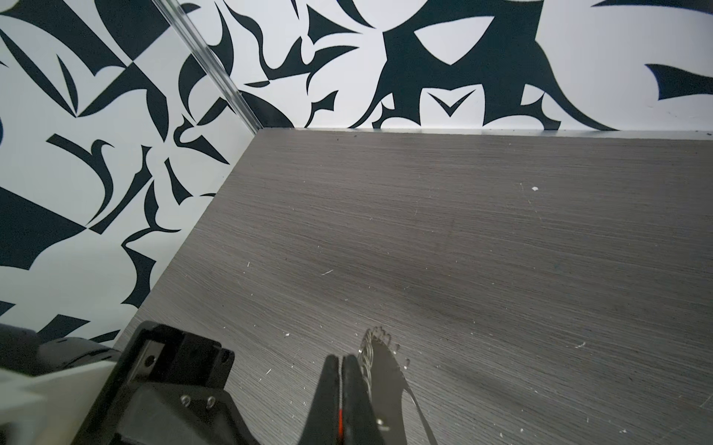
What's the camera depth reading for the tag @ (340, 420)? -> 7.1 centimeters
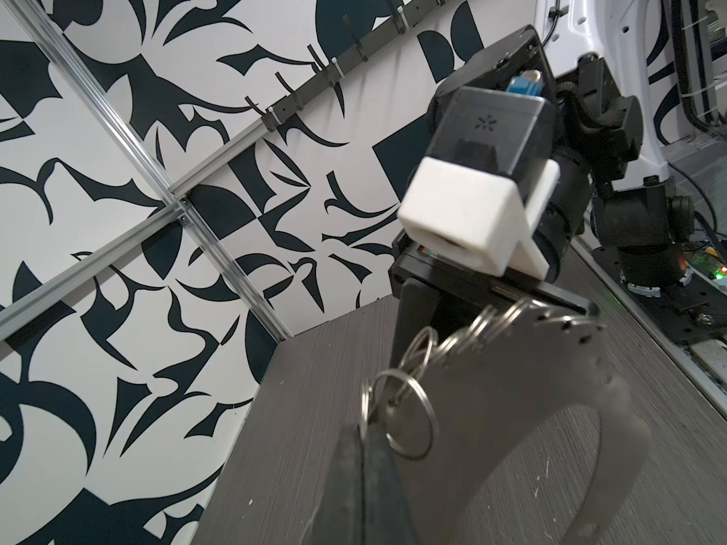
What's the camera depth reading for the spot at pixel (122, 520)? -> 51.0 centimeters
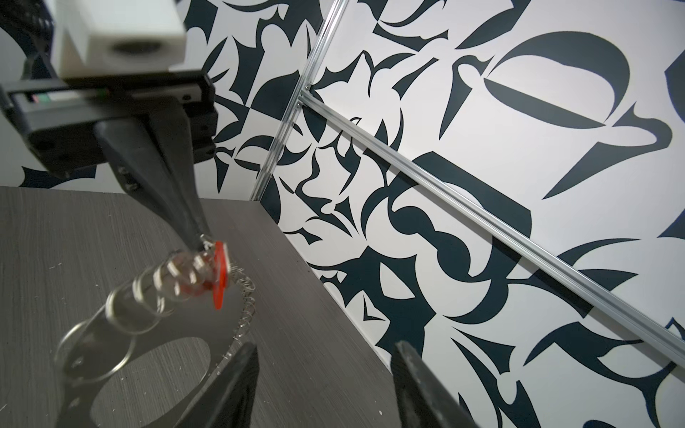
What's the camera depth reading for the spot at pixel (415, 378)? -> 7.4 centimeters
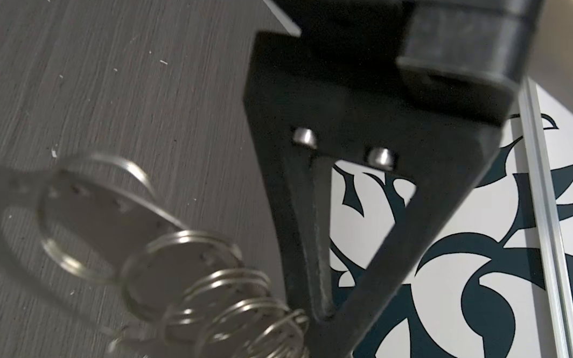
What's the camera depth reading for the spot at pixel (120, 81)? -> 45.0 centimeters
